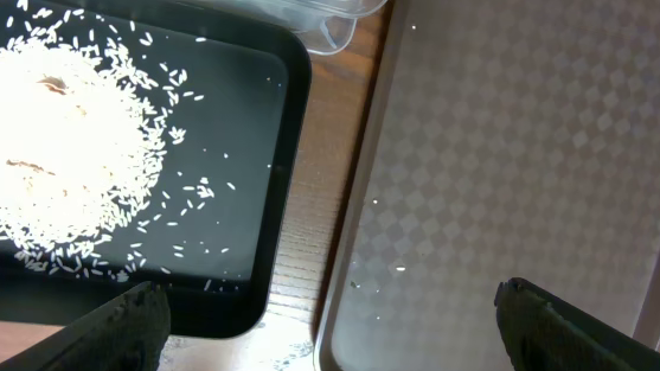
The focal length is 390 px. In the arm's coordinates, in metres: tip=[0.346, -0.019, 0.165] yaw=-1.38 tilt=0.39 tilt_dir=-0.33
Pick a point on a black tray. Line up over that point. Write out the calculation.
Black tray: at (249, 69)
Going straight down, the gripper lands at: (278, 185)
Error right in the image ≈ -0.018 m
Error up in the image ≈ 0.076 m
Image right, in the arm's axes = (cos(yaw), sin(yaw)) = (cos(-1.38), sin(-1.38)) = (0.190, -0.982)
Image up, in the arm's axes = (-sin(yaw), cos(yaw)) = (0.982, 0.190)
Move = error right * image right + error up * image up = -0.018 * (0.190, -0.982) + 0.076 * (0.982, 0.190) = (0.071, 0.032) m
New position = tip + move = (0.346, -0.019) + (0.071, 0.032) = (0.417, 0.013) m
Distance to move = sqrt(0.071^2 + 0.032^2) = 0.078 m
Lined up before moving (within 0.02 m)? 0.078 >= 0.02, so no
